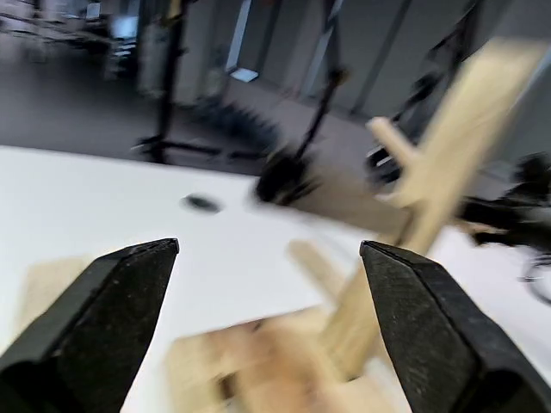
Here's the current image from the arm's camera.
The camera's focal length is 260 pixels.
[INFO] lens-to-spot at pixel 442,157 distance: 17.8 cm
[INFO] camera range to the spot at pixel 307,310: 24.1 cm
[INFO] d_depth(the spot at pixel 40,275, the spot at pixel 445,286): 11.8 cm
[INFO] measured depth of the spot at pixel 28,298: 16.6 cm
